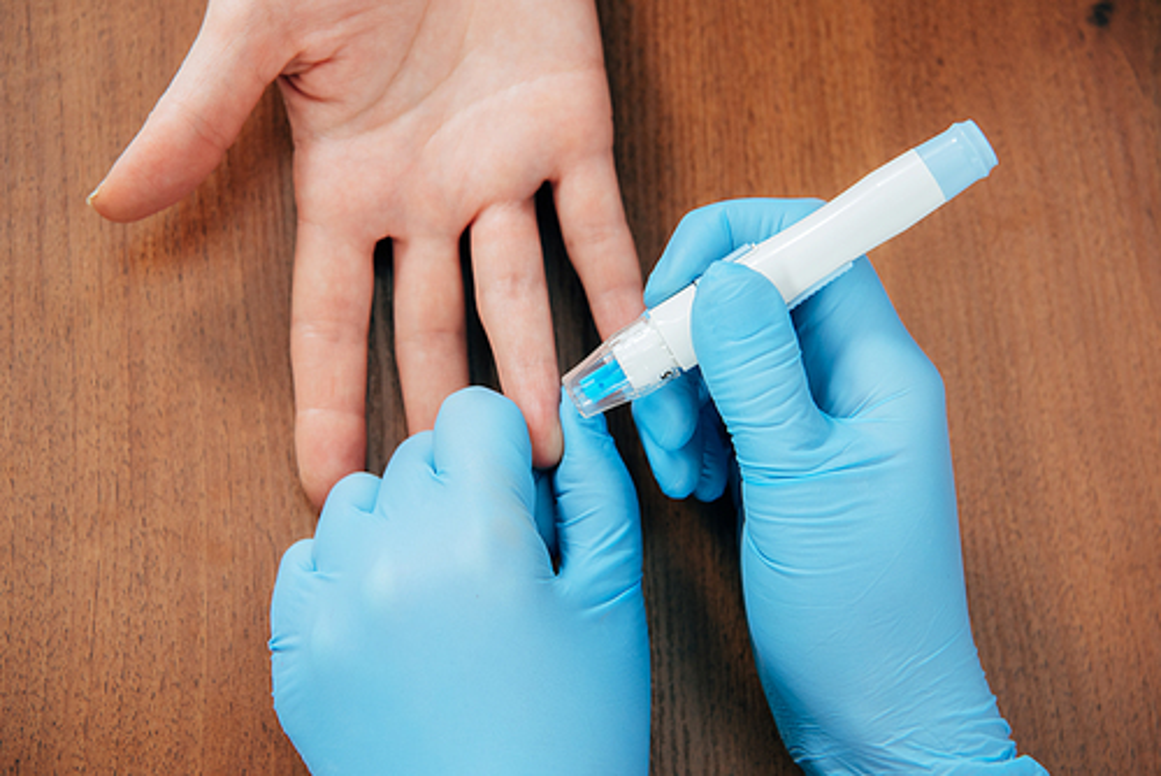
more distant: pixel (347, 442) or the blue cap on device at pixel (957, 156) = pixel (347, 442)
pixel (732, 333) to the white pen-shaped device at pixel (788, 261) straight line (m) = 0.024
pixel (200, 361) or pixel (732, 333) in front = pixel (732, 333)
measured depth of the white pen-shaped device at pixel (788, 261) (m) = 0.209
measured depth of pixel (189, 166) (m) = 0.240
